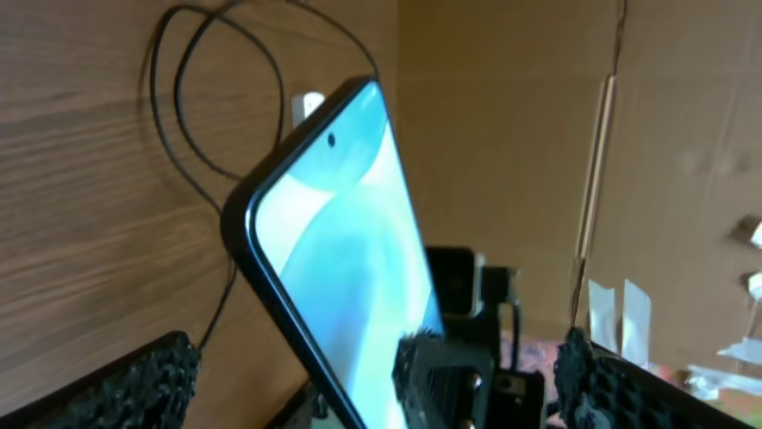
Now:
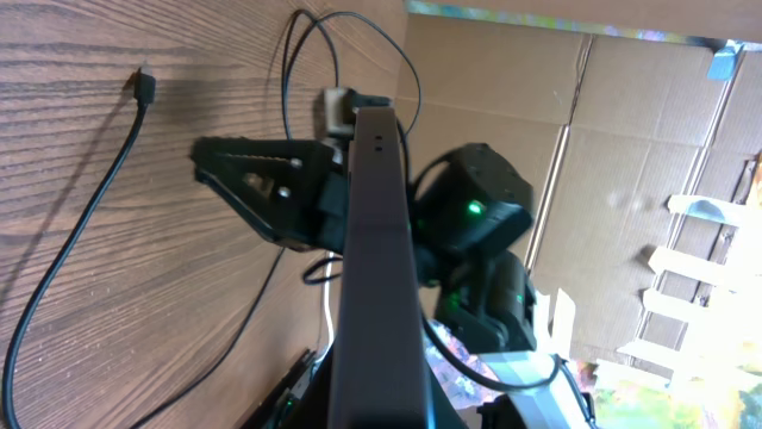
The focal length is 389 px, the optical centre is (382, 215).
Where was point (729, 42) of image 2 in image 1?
out of view
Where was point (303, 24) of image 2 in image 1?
[189, 22]
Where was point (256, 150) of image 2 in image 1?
moved
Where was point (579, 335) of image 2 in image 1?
[659, 336]
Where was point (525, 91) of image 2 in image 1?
[550, 41]
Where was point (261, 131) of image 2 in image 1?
[148, 162]
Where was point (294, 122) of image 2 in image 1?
[211, 140]
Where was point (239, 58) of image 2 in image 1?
[71, 85]
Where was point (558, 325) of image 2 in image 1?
[629, 326]
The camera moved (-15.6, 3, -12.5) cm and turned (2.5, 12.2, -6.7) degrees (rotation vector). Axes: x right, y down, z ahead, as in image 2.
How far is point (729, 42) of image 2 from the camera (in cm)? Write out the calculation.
Match in image 1: out of view, so can't triangulate
Estimated depth ≈ 83.3 cm
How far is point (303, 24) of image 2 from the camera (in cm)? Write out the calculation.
Match in image 1: (189, 22)
Lens distortion: small
Without the rotation = (189, 22) rotated by (-2.5, -12.2, 6.7) degrees = (106, -10)
Disparity in x = 106 - 303 = -197 px
Pixels from centre = 106 - 382 = -276 px
Depth = (focal length × move right - pixels from centre × move ahead) / disparity = (389 × (-15.6) - (-276) × (-12.5)) / (-197) = (-6068.4 - 3450) / (-197) = -9518.4 / (-197) = 48.3 cm
